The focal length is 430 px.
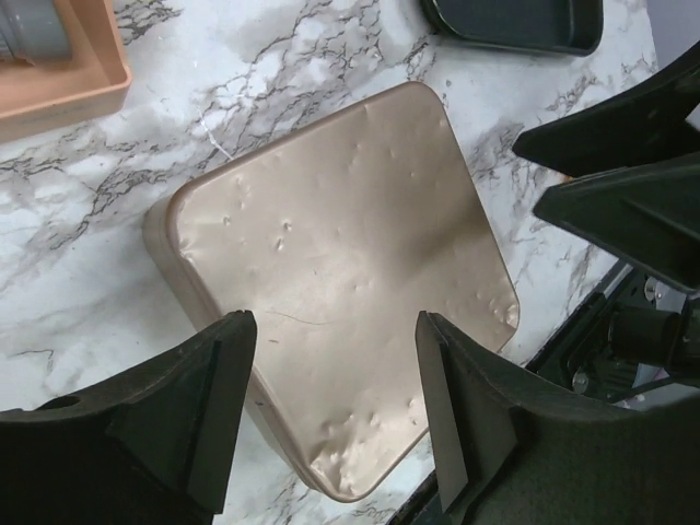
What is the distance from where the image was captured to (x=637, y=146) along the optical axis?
0.789 ft

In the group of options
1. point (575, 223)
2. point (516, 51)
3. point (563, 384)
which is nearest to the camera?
point (575, 223)

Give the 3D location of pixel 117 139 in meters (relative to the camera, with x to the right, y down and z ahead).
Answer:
(-0.124, -0.067, 0.223)

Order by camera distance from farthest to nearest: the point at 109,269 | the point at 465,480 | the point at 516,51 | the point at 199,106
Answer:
1. the point at 516,51
2. the point at 199,106
3. the point at 109,269
4. the point at 465,480

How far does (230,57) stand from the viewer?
0.252 metres

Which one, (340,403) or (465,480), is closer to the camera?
(465,480)

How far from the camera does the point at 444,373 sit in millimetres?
107

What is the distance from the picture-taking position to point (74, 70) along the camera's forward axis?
209 mm

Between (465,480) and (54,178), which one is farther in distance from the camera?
(54,178)

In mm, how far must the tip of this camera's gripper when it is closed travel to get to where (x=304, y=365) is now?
73

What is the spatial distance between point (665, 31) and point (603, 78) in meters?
0.155

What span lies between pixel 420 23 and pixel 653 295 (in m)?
0.461

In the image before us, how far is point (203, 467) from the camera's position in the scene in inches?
3.99

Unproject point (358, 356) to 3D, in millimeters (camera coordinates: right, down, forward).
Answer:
(2, 47, 231)

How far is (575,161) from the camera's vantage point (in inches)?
9.92

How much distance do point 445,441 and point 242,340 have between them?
6.9 cm

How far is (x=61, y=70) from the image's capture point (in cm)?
20.6

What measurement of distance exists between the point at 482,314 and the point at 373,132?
138 millimetres

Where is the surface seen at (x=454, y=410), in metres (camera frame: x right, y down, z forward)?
(0.023, 0.033, 0.098)

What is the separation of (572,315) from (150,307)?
42.0cm

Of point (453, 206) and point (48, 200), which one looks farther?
point (453, 206)

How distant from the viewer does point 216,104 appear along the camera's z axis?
0.249 meters

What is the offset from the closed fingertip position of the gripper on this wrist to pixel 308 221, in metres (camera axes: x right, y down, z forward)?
(-0.016, -0.042, 0.066)

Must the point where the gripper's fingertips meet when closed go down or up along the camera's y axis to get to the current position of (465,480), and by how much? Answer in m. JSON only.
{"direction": "down", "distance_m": 0.026}

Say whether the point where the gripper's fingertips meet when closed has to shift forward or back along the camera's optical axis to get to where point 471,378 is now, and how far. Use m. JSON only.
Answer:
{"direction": "back", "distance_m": 0.063}

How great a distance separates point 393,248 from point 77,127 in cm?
17.5

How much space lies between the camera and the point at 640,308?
0.478m
